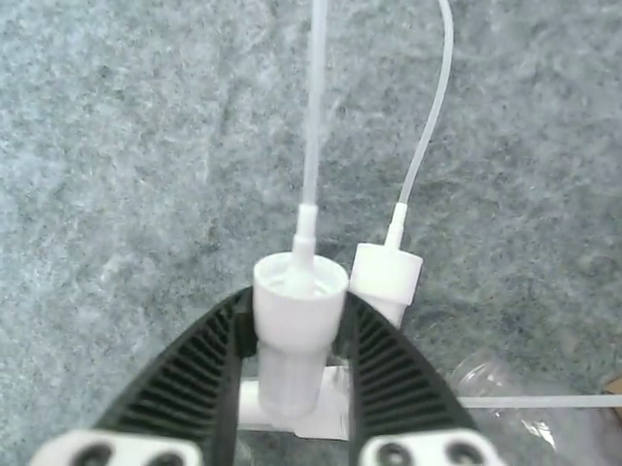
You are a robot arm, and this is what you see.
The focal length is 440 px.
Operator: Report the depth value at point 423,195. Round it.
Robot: 7 in
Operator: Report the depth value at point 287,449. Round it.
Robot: 7 in
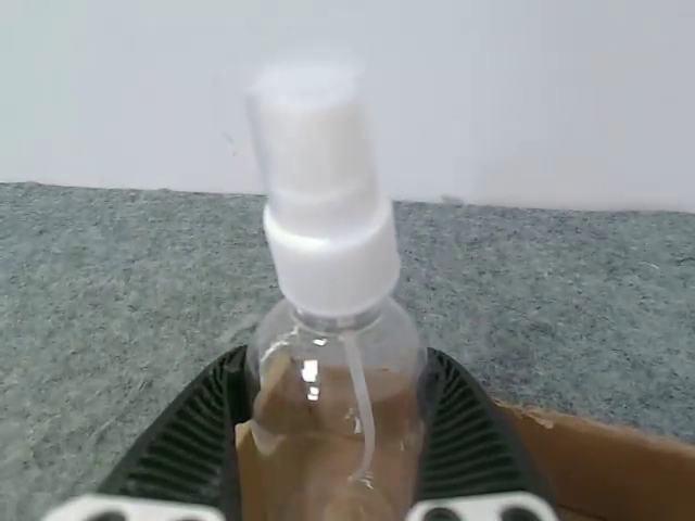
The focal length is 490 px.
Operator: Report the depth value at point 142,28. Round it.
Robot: 11 in
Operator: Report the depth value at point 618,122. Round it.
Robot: 11 in
